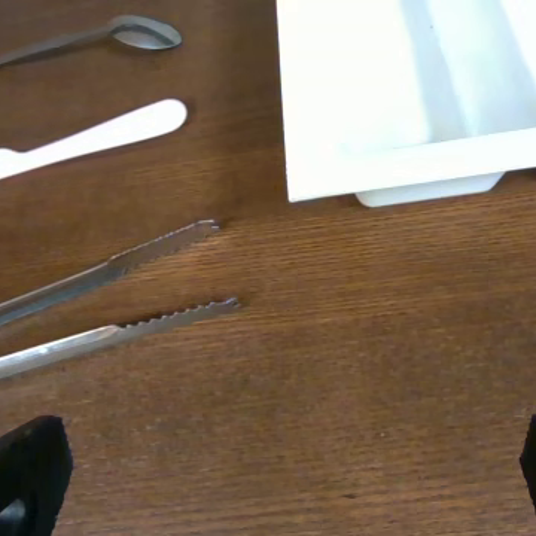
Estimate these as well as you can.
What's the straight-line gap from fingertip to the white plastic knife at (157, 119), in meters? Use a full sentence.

The gap between the jaw tips and the white plastic knife at (157, 119) is about 0.210 m.

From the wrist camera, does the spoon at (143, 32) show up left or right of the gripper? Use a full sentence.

Relative to the gripper, the spoon at (143, 32) is on the left.

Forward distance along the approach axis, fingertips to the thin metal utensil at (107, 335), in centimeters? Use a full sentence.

The thin metal utensil at (107, 335) lies ahead of the gripper tips, along the gripper axis, by 9.9 cm.

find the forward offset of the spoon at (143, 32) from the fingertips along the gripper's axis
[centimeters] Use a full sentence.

Along the gripper's pointing direction, the spoon at (143, 32) lies ahead of the fingertips by 25.1 cm.

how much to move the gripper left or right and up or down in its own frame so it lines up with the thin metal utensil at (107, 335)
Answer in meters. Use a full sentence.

To line the gripper up with the thin metal utensil at (107, 335) in its own frame, it should move 0.080 m left and 0.042 m down.

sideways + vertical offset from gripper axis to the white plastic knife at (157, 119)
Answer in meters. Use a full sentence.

The sideways and vertical offset from the gripper's axis to the white plastic knife at (157, 119) is 0.075 m left and 0.031 m up.

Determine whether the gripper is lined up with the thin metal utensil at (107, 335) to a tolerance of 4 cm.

no

